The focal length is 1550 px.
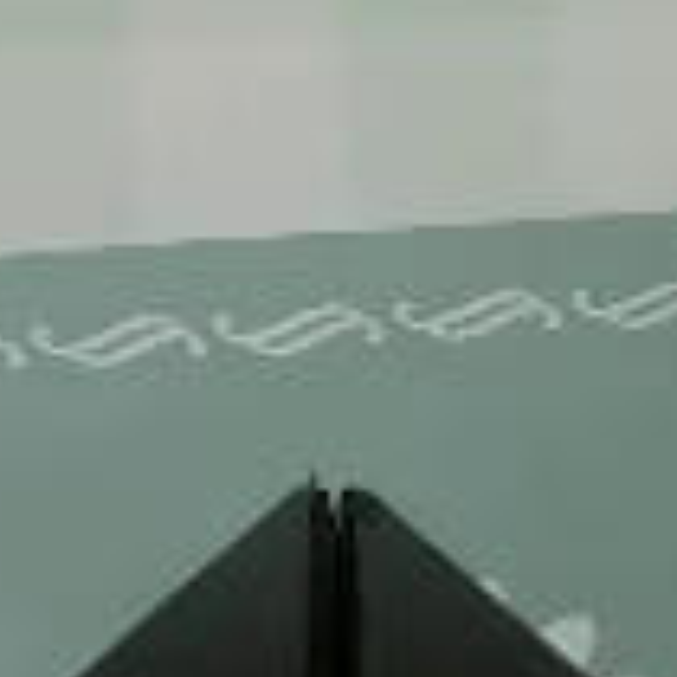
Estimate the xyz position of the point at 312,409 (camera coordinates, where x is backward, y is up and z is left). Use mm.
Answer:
(-309, -14, 5)

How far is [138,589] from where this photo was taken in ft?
1.038

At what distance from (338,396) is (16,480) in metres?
0.066

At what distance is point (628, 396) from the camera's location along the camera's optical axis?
0.312 metres

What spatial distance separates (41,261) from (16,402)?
2.9 centimetres

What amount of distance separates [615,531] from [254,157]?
10.7 cm

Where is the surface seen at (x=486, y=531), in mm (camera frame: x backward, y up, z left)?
(-317, -40, -30)

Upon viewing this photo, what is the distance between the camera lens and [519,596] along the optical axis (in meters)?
0.321

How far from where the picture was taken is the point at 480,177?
0.299 meters

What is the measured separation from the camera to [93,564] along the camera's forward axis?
0.314 m

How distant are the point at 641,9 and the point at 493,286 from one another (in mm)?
60

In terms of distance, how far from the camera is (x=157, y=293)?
0.302 m

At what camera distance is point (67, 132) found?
293 millimetres

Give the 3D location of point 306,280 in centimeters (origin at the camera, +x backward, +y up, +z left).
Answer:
(-30.3, 1.1, 0.6)

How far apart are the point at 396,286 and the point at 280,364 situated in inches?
1.09

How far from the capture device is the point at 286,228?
0.985ft

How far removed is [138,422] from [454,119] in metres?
0.086

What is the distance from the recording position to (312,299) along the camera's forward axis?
30.4cm
